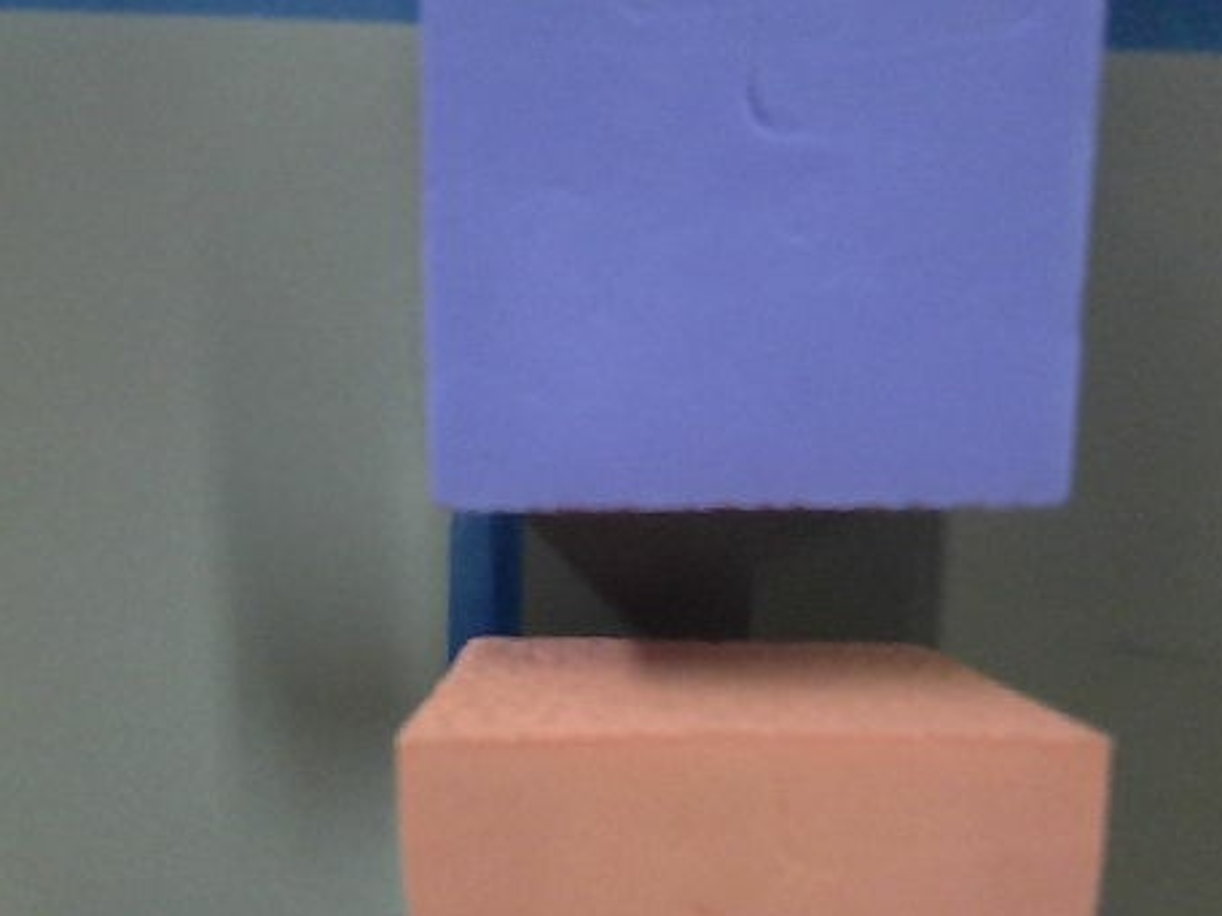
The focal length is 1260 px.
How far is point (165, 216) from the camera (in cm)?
17.2
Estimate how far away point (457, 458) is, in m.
0.116
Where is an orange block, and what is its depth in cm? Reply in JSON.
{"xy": [753, 898], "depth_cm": 10.8}
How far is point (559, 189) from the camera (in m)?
0.111
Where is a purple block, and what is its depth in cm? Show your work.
Position in the image: (761, 240)
Endpoints: (428, 253), (1083, 253)
Span in the image = 1083 - 428 = 655 px
Physical span ~ 5.8 cm
Distance = focal length * physical span / span in the image = 1260 * 5.8 / 655 = 11.2 cm
